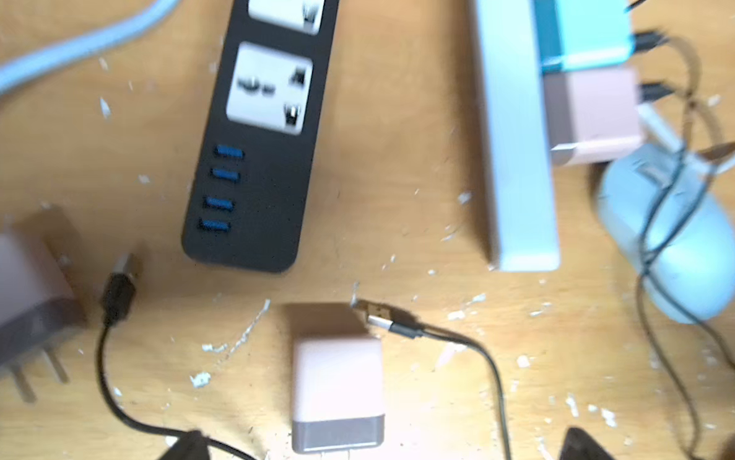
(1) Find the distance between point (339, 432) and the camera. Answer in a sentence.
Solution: The z-distance from the camera to point (339, 432) is 0.185 m.
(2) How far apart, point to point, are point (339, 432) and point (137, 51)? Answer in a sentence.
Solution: Point (339, 432) and point (137, 51) are 0.195 m apart.
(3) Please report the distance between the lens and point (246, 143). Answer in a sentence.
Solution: The camera is separated from point (246, 143) by 0.183 m.
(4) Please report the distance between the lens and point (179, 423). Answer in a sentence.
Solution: Point (179, 423) is at a depth of 0.194 m.
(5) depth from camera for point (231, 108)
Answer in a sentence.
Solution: The estimated depth of point (231, 108) from the camera is 0.182 m.
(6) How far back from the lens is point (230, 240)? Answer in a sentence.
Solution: From the viewpoint of this photo, point (230, 240) is 0.177 m away.
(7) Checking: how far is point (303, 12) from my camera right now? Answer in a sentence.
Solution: Point (303, 12) appears at a camera distance of 0.194 m.
